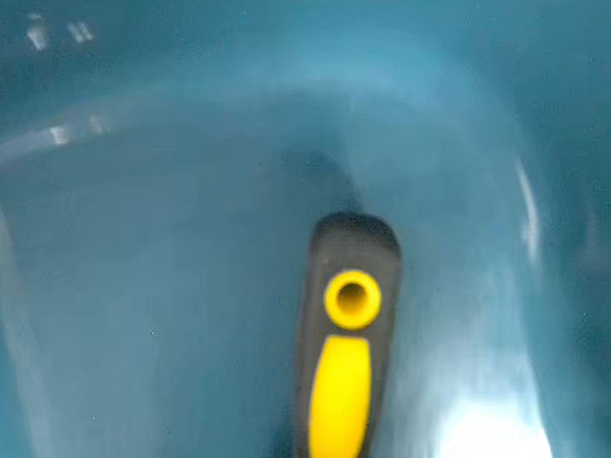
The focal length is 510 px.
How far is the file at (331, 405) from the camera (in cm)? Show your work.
True size ≈ 1.3 cm
Edges: (293, 400), (379, 412)
Size in pixels = √((379 - 293)² + (412 - 400)²) = 87 px
Distance = focal length · true size / size in pixels = 510 · 1.3 / 87 = 7.6 cm
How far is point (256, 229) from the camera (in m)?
0.094
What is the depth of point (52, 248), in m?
0.093
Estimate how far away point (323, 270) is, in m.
0.077
